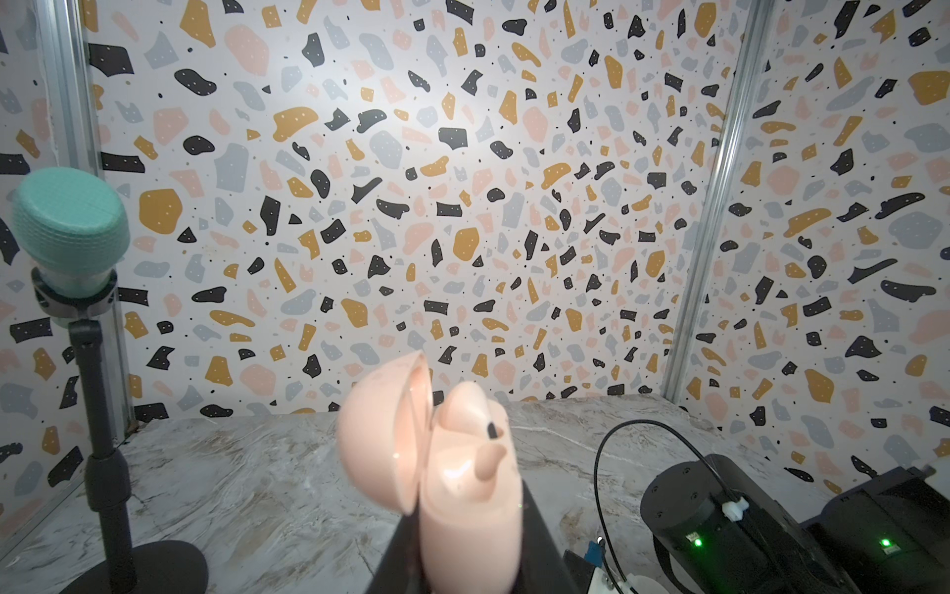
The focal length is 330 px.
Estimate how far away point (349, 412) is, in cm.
6.7
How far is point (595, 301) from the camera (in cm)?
81.3
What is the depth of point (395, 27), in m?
0.546
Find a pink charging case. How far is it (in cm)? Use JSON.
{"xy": [391, 434], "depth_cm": 6.3}
